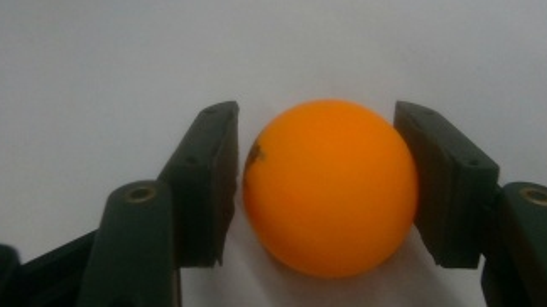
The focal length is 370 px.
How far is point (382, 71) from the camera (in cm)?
13.1
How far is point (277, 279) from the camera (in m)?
0.097
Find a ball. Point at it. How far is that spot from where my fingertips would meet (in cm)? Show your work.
Where the fingertips would meet: at (310, 125), depth ≈ 11.2 cm
Ball: at (330, 184), depth ≈ 6.5 cm
Forward = object depth − fingertip depth = 6.5 − 11.2 = -4.7 cm
Right of the fingertips ≈ 0.0 cm
Down from the fingertips ≈ 0.8 cm
Total distance = √(forward² + right² + down²) = √((-4.7)² + 0.0² + 0.8²) = 4.8 cm
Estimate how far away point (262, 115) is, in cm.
12.5
